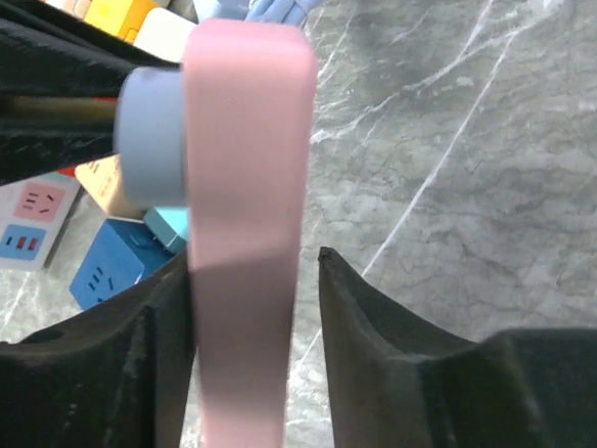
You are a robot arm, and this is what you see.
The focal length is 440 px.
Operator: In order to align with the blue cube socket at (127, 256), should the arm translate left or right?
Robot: left
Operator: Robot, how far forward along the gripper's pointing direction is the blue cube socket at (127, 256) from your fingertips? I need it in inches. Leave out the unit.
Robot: 2.8
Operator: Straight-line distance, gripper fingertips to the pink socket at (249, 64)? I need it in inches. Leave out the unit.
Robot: 3.0
